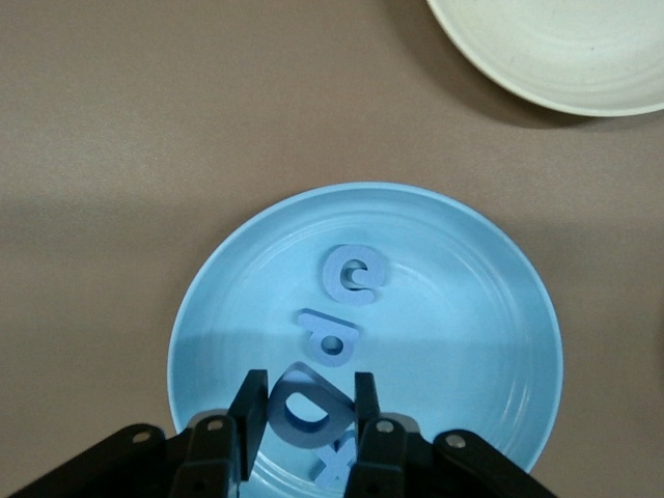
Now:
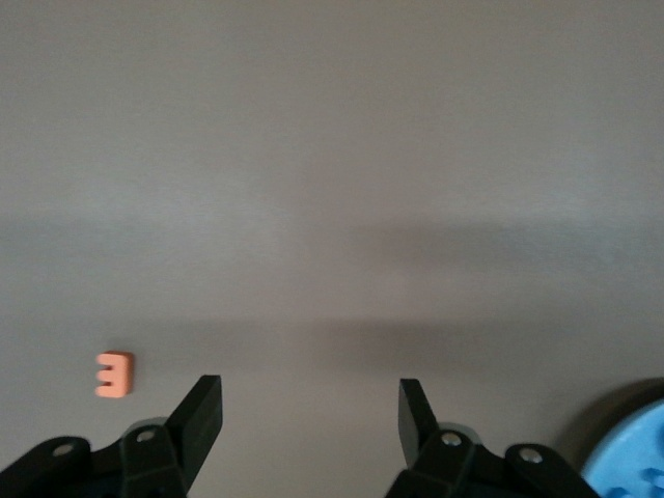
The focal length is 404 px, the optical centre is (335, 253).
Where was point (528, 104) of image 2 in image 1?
out of view
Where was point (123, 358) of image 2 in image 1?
out of view
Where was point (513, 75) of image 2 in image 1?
out of view
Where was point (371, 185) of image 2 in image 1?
out of view
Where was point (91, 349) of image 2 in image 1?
out of view
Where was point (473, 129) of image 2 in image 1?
out of view
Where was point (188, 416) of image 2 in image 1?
on the gripper
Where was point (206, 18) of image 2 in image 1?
out of view
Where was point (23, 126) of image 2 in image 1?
out of view
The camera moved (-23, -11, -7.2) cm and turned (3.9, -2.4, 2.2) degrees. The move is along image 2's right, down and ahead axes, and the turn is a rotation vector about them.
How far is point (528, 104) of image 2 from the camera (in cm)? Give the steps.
In image 1: out of view, so can't triangulate
Depth ≈ 27.8 cm
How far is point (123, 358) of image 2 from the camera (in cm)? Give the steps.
In image 1: out of view, so can't triangulate
Depth ≈ 28.6 cm
